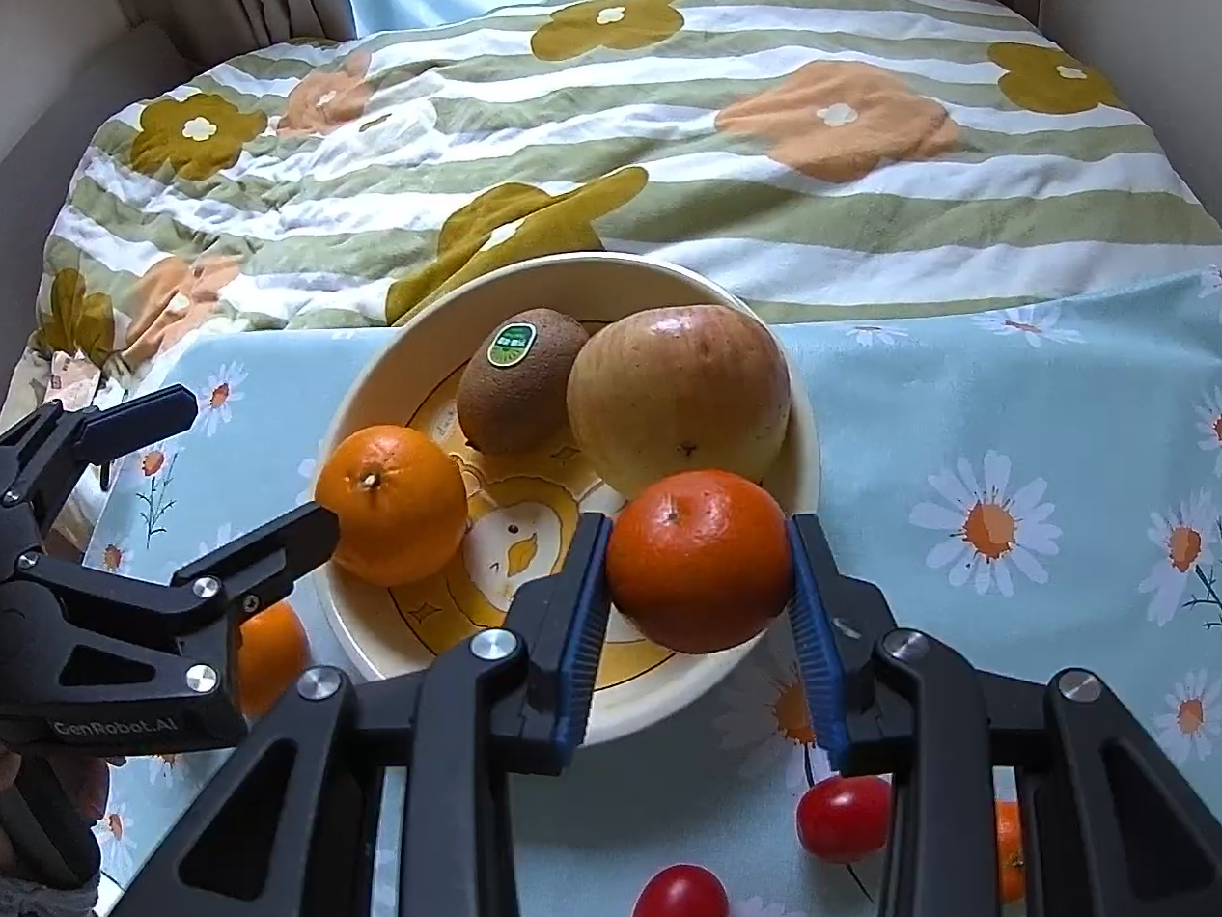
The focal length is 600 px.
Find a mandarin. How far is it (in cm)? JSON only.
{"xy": [698, 561], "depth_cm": 9.6}
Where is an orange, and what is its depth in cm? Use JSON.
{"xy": [394, 503], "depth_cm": 18.0}
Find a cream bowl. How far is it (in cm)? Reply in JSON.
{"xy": [403, 353], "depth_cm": 24.4}
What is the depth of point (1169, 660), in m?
0.157
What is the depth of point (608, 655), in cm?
18.7
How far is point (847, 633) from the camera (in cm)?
7.7
